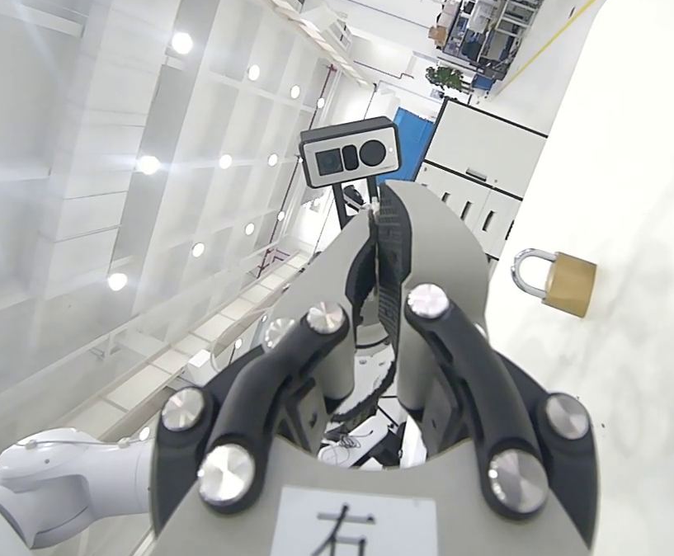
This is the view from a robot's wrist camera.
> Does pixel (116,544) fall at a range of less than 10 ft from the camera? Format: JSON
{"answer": false}
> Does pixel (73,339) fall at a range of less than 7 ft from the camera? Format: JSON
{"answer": false}
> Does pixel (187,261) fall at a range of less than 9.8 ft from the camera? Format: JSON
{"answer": false}
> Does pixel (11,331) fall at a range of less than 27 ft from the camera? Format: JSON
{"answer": true}
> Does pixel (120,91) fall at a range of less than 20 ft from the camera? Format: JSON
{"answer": true}
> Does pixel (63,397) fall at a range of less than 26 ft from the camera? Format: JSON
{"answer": true}
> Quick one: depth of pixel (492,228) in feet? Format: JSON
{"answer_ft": 6.8}
